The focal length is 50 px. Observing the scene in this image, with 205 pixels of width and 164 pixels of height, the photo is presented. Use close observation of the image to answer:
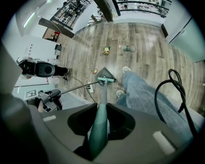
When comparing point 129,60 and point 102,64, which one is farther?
point 102,64

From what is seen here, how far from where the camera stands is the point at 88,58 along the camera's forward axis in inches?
39.10

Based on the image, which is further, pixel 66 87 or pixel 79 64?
pixel 66 87

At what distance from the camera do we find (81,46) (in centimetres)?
108.7

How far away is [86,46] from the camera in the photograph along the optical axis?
1.02 m

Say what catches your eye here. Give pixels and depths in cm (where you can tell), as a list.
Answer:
- teal broom handle (99, 124)
- dustpan (105, 73): 82.6 cm
- wrapper (106, 50): 77.7 cm

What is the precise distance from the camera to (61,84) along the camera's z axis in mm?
1755

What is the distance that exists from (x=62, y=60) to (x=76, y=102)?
6.201 ft

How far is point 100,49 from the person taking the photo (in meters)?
0.85

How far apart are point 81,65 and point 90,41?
2.014 feet

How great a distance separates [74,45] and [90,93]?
5.192ft

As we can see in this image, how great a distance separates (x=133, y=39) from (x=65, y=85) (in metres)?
2.27

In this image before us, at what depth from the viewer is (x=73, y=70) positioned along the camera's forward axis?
4.132ft

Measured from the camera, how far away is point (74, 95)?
124.1 cm

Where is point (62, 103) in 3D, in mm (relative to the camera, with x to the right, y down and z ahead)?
(-844, 489, 788)

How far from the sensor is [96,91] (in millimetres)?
941

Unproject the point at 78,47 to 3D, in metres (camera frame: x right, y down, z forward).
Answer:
(-0.708, -0.937, 1.162)

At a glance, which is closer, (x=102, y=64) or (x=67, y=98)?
(x=102, y=64)
